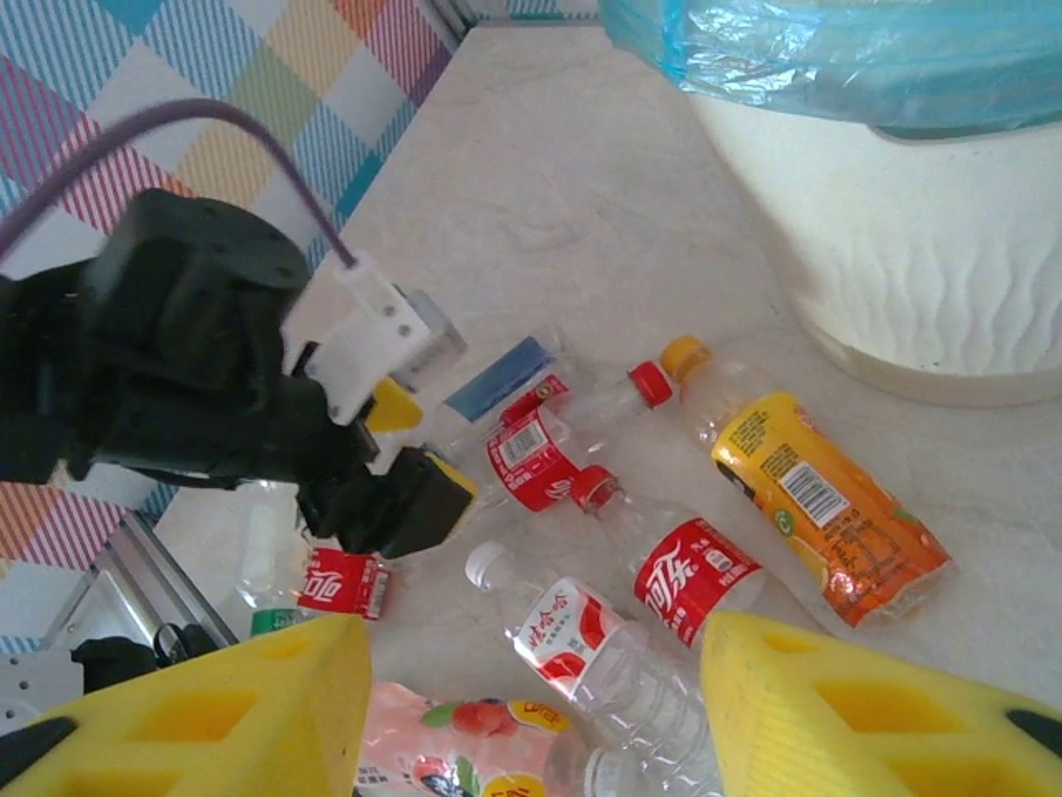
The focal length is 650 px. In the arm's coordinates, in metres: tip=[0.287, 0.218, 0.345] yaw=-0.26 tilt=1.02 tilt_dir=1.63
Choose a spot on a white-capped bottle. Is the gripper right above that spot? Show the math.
White-capped bottle: at (579, 631)
Spot straight below the gripper: (807, 716)
Error right in the picture ~ -0.108 m
Error up in the picture ~ 0.045 m
Picture right, in the arm's axes = (cos(yaw), sin(yaw)) = (cos(-0.26), sin(-0.26)) = (0.966, -0.257)
Picture up, in the arm's axes = (-sin(yaw), cos(yaw)) = (0.257, 0.966)
Move = error right * picture right + error up * picture up = -0.108 * (0.966, -0.257) + 0.045 * (0.257, 0.966) = (-0.093, 0.071) m
New position = tip + move = (0.287, 0.218) + (-0.093, 0.071) = (0.194, 0.289) m
Length of the move = sqrt((-0.093)**2 + 0.071**2) = 0.117 m
Lined up (within 0.02 m)? 0.117 >= 0.02, so no
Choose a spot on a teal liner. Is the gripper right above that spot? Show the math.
Teal liner: at (828, 58)
Spot straight below the gripper: (807, 716)
Error right in the picture ~ 0.066 m
Error up in the picture ~ 0.143 m
Picture right, in the arm's axes = (cos(yaw), sin(yaw)) = (cos(-0.26), sin(-0.26)) = (0.966, -0.257)
Picture up, in the arm's axes = (-sin(yaw), cos(yaw)) = (0.257, 0.966)
Move = error right * picture right + error up * picture up = 0.066 * (0.966, -0.257) + 0.143 * (0.257, 0.966) = (0.101, 0.121) m
New position = tip + move = (0.287, 0.218) + (0.101, 0.121) = (0.388, 0.339) m
Length of the move = sqrt(0.101**2 + 0.121**2) = 0.158 m
Lined up (within 0.02 m)? 0.158 >= 0.02, so no
